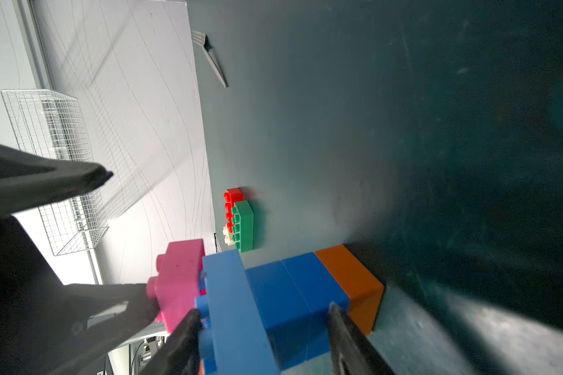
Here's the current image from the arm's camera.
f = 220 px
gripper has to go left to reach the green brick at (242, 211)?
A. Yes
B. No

A. Yes

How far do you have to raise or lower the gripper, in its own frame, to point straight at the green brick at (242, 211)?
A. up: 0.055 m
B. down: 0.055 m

B. down: 0.055 m

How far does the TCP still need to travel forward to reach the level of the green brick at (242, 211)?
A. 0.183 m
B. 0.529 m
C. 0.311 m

A. 0.183 m

